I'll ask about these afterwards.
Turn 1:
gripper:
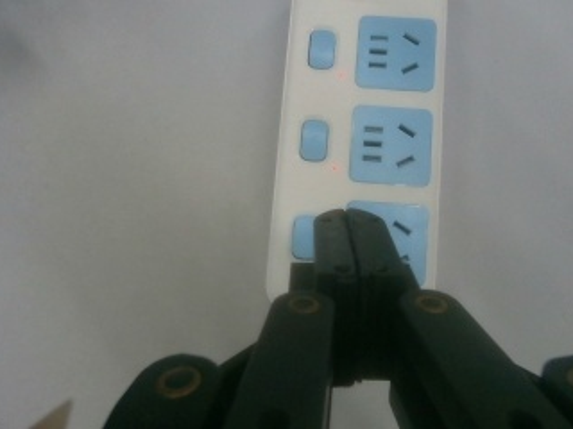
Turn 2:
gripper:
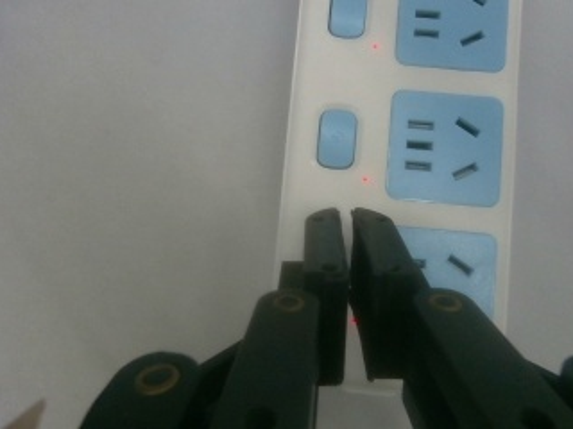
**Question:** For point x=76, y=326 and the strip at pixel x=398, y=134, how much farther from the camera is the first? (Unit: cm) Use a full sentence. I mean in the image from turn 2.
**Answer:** The depth offset of point x=76, y=326 relative to the strip at pixel x=398, y=134 is 3.3 cm.

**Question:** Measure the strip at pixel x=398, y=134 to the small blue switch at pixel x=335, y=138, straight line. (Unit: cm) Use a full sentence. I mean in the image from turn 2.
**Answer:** As the crow flies, the strip at pixel x=398, y=134 to the small blue switch at pixel x=335, y=138 is 1.9 cm.

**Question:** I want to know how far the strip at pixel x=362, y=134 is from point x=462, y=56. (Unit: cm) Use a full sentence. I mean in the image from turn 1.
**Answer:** From the strip at pixel x=362, y=134 to point x=462, y=56 it is 8.1 cm.

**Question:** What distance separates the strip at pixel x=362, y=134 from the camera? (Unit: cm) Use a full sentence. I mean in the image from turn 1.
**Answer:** The estimated depth of the strip at pixel x=362, y=134 from the camera is 16.7 cm.

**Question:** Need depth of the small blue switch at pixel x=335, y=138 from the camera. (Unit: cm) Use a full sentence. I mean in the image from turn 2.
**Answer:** From where the picture was taken, the small blue switch at pixel x=335, y=138 is about 12.0 cm away.

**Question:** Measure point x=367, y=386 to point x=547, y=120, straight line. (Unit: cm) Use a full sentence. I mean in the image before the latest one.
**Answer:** Taking depth into account, point x=367, y=386 and point x=547, y=120 are 16.0 cm apart.

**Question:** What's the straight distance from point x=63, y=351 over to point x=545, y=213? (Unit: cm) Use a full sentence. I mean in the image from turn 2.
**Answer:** Point x=545, y=213 lies at a distance from point x=63, y=351 of about 18.8 cm.

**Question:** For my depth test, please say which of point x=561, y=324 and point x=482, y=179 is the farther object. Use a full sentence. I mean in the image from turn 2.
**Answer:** For point x=561, y=324 versus point x=482, y=179, the deeper object is point x=561, y=324.

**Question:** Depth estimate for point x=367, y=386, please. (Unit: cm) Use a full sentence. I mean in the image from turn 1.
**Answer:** From where the picture was taken, point x=367, y=386 is about 18.3 cm away.

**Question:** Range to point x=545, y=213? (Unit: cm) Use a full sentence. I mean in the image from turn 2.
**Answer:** Point x=545, y=213 is at a depth of 14.0 cm.

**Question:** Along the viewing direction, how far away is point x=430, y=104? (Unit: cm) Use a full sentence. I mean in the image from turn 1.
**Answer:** Looking through the camera, point x=430, y=104 is about 16.6 cm away.

